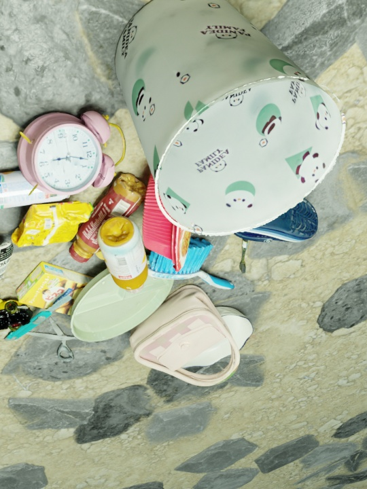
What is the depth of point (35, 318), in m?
1.183
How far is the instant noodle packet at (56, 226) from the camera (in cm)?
99.1
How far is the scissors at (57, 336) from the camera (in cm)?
130.9
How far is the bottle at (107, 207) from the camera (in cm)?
104.0
